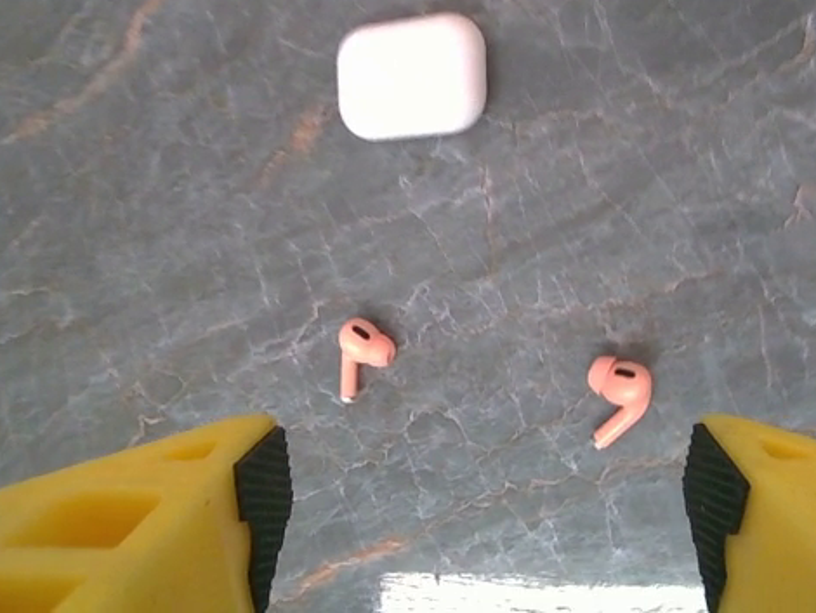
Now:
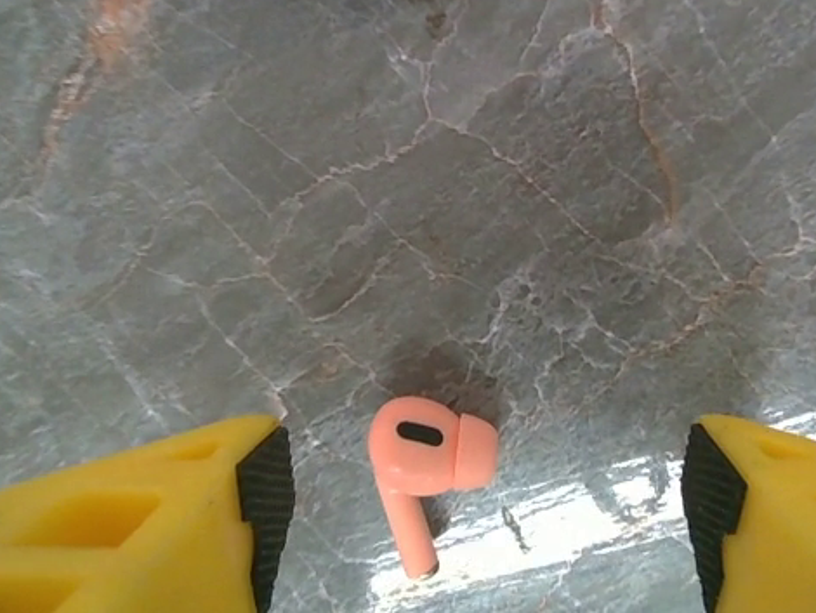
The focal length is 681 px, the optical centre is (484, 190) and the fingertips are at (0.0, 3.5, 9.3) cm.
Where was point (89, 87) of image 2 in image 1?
[285, 157]
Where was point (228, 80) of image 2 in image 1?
[337, 170]
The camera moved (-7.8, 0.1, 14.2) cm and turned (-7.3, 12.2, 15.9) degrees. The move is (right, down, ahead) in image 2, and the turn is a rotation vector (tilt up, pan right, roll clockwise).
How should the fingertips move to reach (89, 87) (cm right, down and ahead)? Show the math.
In image 1: (285, 157)
Lens distortion: small
Without the rotation = (285, 157) rotated by (7.3, -12.2, -15.9) degrees = (99, 146)
Disparity in y = 146 - 87 = 59 px
Pixels from centre = 146 - 190 = -44 px
Depth = (focal length * move down - pixels from centre * move ahead) / disparity = (681 * 0.1 - (-44) * 14.2) / 59 = (68.1 - (-624.8)) / 59 = 692.9 / 59 = 11.7 cm
Right of the camera = (x - centre x) * depth / focal length = (89 - 484) * 11.7 / 681 = -6.8 cm
Down from the camera = (y - centre y) * depth / focal length = (87 - 190) * 11.7 / 681 = -1.8 cm
From the fingertips = (right, down, depth) - fingertips = (-6.8, -1.8, 11.7) - (0.0, 3.5, 9.3) = (-6.8, -5.3, 2.4) cm
Would closing now pinch that exact spot? no
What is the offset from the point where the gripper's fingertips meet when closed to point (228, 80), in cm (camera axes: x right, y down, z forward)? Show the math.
In image 1: (337, 170)
Lens distortion: small
Without the rotation = (337, 170) rotated by (7.3, -12.2, -15.9) degrees = (163, 144)
Disparity in x = 163 - 228 = -65 px
Pixels from centre = 163 - 484 = -321 px
Depth = (focal length * move right - pixels from centre * move ahead) / disparity = (681 * (-7.8) - (-321) * 14.2) / (-65) = (-5311.8 - (-4558.2)) / (-65) = -753.6 / (-65) = 11.6 cm
Right of the camera = (x - centre x) * depth / focal length = (228 - 484) * 11.6 / 681 = -4.4 cm
Down from the camera = (y - centre y) * depth / focal length = (80 - 190) * 11.6 / 681 = -1.9 cm
From the fingertips = (right, down, depth) - fingertips = (-4.4, -1.9, 11.6) - (0.0, 3.5, 9.3) = (-4.4, -5.4, 2.3) cm
Would closing now pinch that exact spot? no
